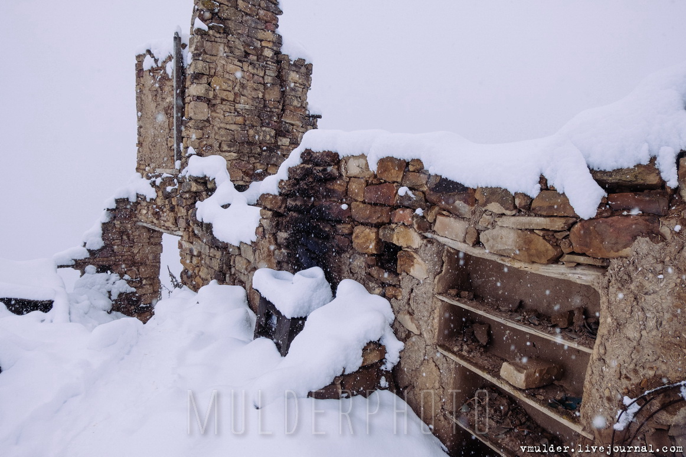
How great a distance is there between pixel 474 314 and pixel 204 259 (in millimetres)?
3395

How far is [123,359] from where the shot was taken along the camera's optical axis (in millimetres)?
2662

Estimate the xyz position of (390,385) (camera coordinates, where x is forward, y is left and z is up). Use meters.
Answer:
(2.30, -0.31, -1.01)

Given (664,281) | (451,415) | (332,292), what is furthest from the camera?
(332,292)

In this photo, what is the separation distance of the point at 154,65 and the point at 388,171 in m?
5.89

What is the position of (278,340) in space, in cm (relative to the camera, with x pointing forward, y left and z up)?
(251, 45, -78)

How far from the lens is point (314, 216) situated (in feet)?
9.63

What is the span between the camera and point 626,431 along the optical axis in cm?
130

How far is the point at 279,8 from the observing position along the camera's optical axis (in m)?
5.77

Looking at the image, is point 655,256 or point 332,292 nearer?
point 655,256

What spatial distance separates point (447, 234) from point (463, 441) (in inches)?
47.3

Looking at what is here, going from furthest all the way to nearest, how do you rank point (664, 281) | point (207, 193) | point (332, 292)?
1. point (207, 193)
2. point (332, 292)
3. point (664, 281)

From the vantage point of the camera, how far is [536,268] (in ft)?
5.11

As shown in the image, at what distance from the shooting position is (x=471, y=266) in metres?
2.20

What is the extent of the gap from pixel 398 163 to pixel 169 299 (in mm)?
3188

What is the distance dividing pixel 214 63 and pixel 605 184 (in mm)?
5335

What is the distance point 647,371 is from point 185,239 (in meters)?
4.94

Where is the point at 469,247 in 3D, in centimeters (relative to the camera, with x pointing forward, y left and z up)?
(183, -65, -10)

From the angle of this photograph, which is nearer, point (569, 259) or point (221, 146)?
point (569, 259)

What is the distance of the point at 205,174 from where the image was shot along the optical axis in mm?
4730

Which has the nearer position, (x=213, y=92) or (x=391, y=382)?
(x=391, y=382)

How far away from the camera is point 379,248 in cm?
243

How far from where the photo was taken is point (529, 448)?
1.76 metres
